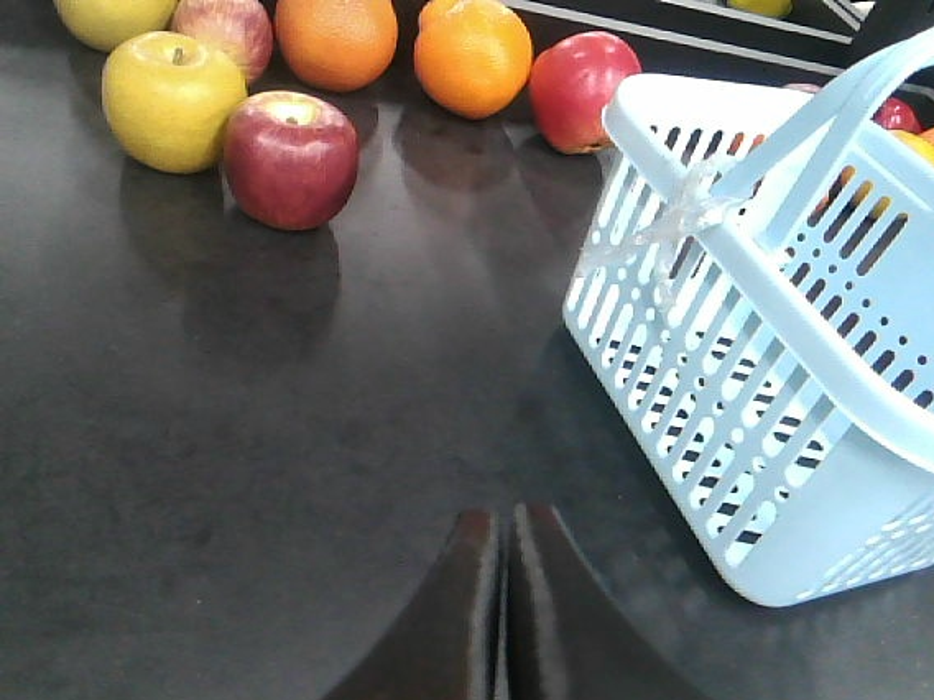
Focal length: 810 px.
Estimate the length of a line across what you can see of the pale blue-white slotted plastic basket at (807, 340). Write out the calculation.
Physical size ~ 23.1 cm
Edges: (807, 94), (807, 600)
Apparent size = 600 - 94 = 506 px
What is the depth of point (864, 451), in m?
0.315
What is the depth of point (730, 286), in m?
0.362
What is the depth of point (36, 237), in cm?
44.2
